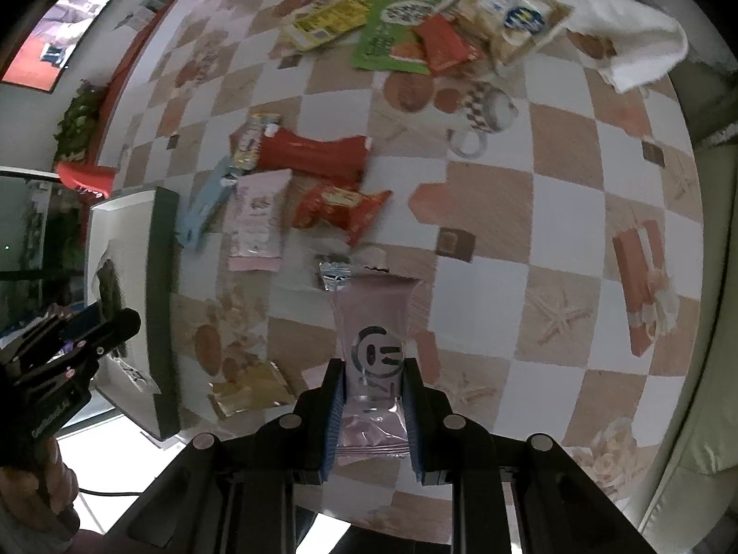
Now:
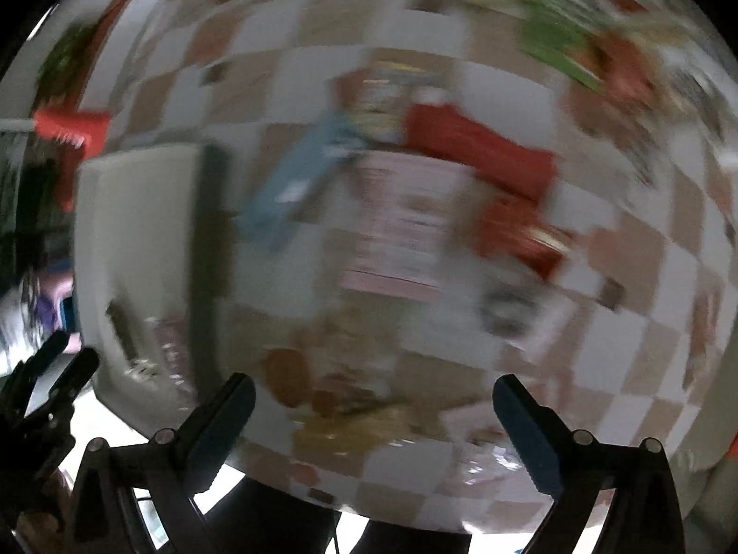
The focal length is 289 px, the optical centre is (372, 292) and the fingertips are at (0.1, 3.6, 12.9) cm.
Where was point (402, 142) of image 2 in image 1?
[255, 166]
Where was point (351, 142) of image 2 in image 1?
[234, 174]
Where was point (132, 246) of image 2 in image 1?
[122, 262]
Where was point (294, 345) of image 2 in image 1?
[211, 321]
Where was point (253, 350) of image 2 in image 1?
[189, 328]
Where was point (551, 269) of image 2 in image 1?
[355, 228]
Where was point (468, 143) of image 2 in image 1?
[288, 153]
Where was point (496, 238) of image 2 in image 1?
[307, 212]
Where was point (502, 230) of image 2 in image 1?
[309, 205]
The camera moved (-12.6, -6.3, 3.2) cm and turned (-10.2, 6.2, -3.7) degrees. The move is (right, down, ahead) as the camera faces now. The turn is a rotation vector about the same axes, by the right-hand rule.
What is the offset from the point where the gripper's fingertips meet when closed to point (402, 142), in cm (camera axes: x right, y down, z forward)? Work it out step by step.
In image 1: (255, 166)
Lens distortion: too large to triangulate
Estimated depth ≈ 15.2 cm
Right of the camera ≈ 1.7 cm
Down from the camera ≈ -8.8 cm
Offset = (right, down, depth) - fingertips = (1.7, -8.8, 15.2) - (0.1, 3.6, 12.9) = (1.6, -12.4, 2.3) cm
If I closed now, would that point be between the fingertips? no
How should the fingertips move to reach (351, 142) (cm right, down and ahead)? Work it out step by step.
In image 1: (234, 174)
Lens distortion: too large to triangulate
Estimated depth ≈ 15.7 cm
Right of the camera ≈ -1.3 cm
Down from the camera ≈ -9.1 cm
Offset = (right, down, depth) - fingertips = (-1.3, -9.1, 15.7) - (0.1, 3.6, 12.9) = (-1.4, -12.7, 2.8) cm
If I closed now, would that point be between the fingertips? no
